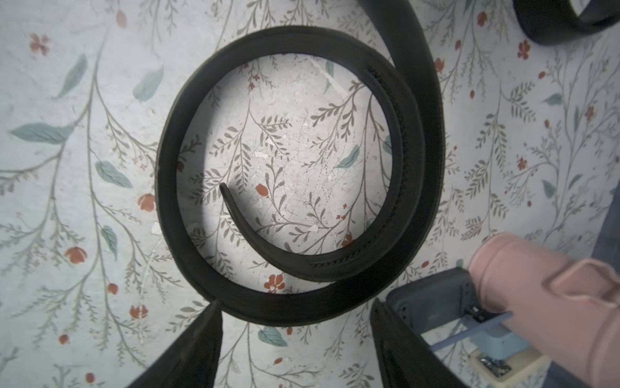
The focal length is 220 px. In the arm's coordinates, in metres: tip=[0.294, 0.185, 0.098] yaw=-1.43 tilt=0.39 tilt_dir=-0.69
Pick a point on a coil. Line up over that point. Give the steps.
Coil: at (419, 151)
Spot straight below the gripper: (269, 231)
Gap right in the image ~ 0.116 m
Gap up in the image ~ 0.062 m
Image right, in the arm's axes = (cos(yaw), sin(yaw)) = (cos(-1.43), sin(-1.43)) = (0.140, -0.990)
Image up, in the arm's axes = (-sin(yaw), cos(yaw)) = (0.990, 0.140)
Move = gap right * image right + gap up * image up = 0.116 * (0.140, -0.990) + 0.062 * (0.990, 0.140) = (0.078, -0.106) m
Target = tip + move = (0.294, 0.185) + (0.078, -0.106) = (0.372, 0.079) m
Length of the move = sqrt(0.078**2 + (-0.106)**2) = 0.132 m
Lined up already (within 0.02 m)? 0.132 >= 0.02, so no
